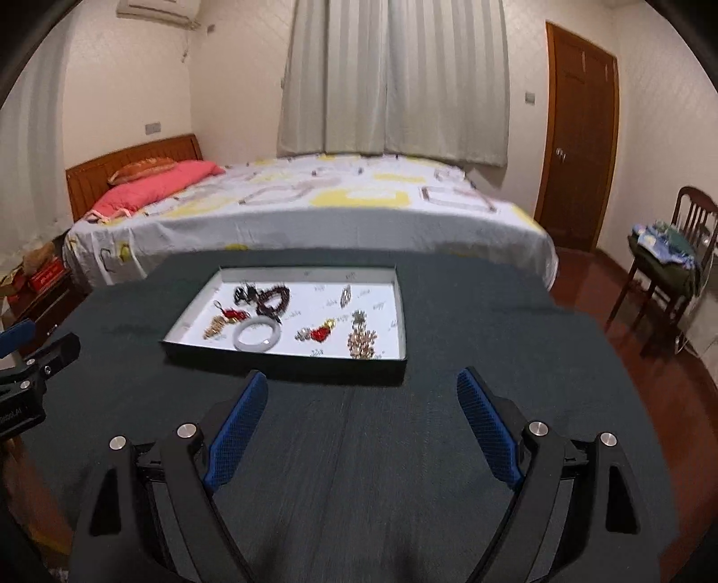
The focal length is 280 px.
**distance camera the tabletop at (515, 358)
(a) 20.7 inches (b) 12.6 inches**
b

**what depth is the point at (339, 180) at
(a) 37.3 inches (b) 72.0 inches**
a

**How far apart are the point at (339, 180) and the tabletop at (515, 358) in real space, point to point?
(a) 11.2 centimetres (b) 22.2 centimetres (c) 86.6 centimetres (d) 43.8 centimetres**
c

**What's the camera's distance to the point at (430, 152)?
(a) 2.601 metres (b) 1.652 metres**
b

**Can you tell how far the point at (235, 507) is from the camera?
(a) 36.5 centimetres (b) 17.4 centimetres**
b

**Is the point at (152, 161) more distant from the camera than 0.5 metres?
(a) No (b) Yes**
b

